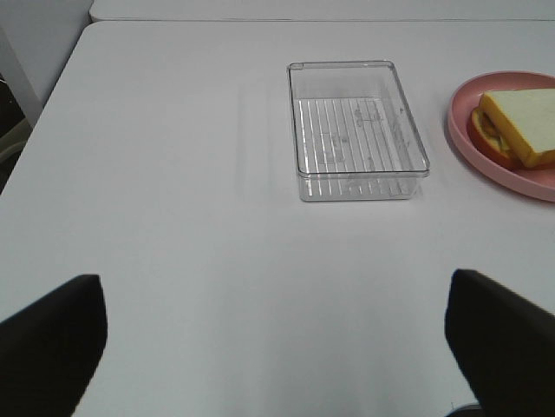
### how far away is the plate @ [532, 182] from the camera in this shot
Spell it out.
seventeen inches

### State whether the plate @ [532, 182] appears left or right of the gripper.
right

